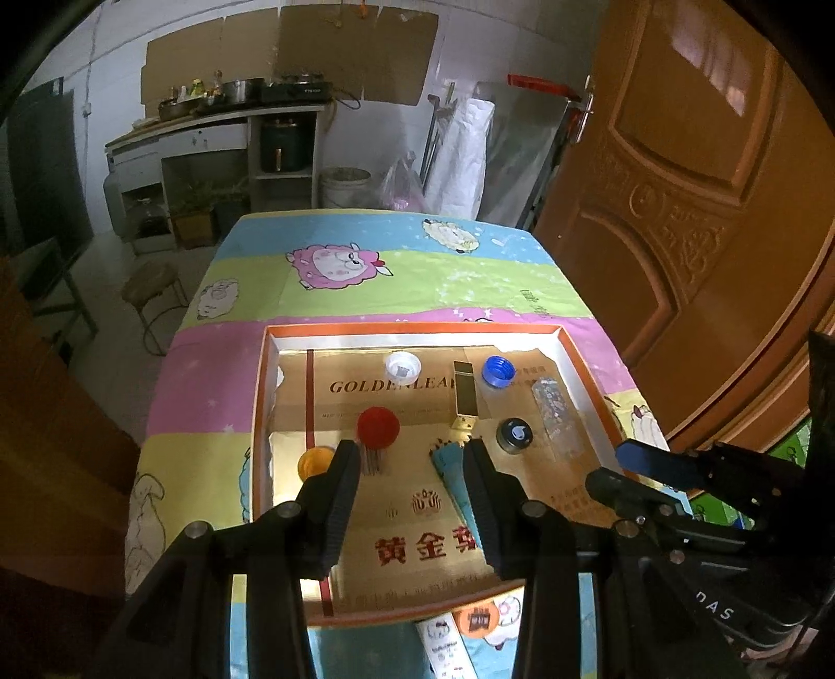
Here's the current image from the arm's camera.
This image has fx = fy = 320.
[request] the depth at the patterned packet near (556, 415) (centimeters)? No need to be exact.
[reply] About 26 cm.
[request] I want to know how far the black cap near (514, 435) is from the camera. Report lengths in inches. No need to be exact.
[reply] About 10 in.
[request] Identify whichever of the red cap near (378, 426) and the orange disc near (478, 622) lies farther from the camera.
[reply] The red cap.
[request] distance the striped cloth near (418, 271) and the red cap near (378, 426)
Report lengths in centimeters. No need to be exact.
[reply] About 24 cm.
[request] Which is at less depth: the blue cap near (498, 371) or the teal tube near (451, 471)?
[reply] The teal tube.
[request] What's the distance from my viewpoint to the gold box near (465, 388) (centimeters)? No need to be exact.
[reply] About 26 cm.
